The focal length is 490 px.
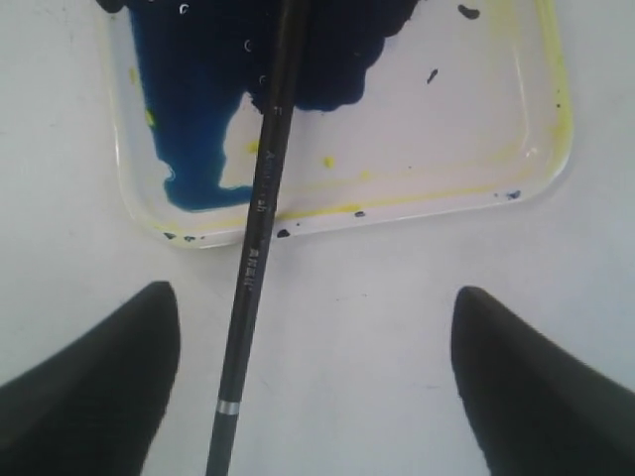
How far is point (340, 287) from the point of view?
22.5 cm

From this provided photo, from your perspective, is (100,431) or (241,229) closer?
(100,431)

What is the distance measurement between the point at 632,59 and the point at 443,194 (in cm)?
11.0

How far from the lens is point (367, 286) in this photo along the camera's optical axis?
0.23 m

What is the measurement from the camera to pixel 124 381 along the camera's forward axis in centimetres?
9.0

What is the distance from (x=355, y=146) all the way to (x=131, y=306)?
0.15m

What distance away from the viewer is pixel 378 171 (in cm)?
22.8

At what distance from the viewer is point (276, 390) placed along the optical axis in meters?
0.22

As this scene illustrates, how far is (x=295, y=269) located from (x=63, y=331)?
0.11m

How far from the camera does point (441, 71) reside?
0.23m

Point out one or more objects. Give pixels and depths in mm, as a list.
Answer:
- tray (396,193): 228 mm
- brush (252,248): 215 mm

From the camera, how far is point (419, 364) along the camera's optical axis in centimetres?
22.3

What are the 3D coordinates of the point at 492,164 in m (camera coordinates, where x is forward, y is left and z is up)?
(0.228, -0.082, 0.024)

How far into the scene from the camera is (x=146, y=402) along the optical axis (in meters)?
0.10

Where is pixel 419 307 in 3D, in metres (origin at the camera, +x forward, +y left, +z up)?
(0.225, -0.047, -0.042)

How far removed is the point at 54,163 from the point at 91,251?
4.5 centimetres

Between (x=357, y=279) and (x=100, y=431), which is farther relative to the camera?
(x=357, y=279)
